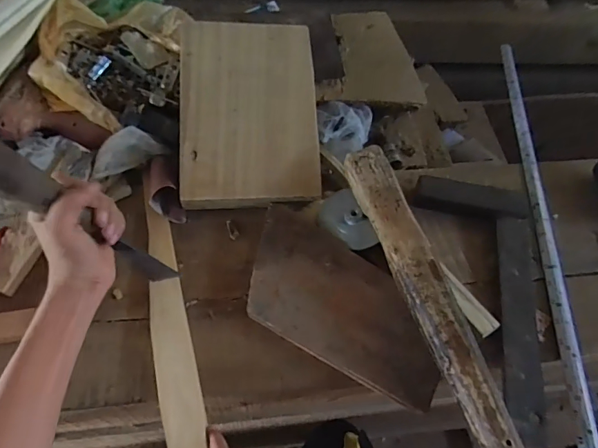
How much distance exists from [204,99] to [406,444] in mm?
672

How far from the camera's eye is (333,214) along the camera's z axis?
0.545 metres

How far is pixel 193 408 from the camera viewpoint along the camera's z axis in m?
0.402

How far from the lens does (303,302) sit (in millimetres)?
471

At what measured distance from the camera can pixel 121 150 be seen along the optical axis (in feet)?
1.867

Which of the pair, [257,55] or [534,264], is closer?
[534,264]

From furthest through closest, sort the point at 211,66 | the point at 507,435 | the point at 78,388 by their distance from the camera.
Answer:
the point at 211,66
the point at 78,388
the point at 507,435

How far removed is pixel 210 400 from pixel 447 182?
41.6cm

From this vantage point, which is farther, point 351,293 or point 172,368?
point 351,293

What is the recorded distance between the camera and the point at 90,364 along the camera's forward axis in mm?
435

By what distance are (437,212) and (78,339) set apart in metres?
0.456

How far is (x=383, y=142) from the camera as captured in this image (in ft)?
2.167

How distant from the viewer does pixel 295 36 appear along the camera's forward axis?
24.45 inches

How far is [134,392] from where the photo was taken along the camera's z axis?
422mm

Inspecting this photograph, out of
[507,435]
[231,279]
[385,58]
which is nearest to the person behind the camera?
[507,435]

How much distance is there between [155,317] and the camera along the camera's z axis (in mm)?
460

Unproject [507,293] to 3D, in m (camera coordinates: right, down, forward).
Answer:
(0.248, 0.082, 0.492)

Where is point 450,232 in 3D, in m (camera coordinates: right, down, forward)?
(0.204, 0.011, 0.557)

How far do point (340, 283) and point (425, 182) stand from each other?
20.7 centimetres

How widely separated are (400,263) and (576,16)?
0.914 meters

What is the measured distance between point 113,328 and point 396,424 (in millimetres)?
497

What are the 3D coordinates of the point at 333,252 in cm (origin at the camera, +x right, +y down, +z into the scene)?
(4.2, 3.5, 50.5)

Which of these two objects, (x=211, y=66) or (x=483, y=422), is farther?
(x=211, y=66)
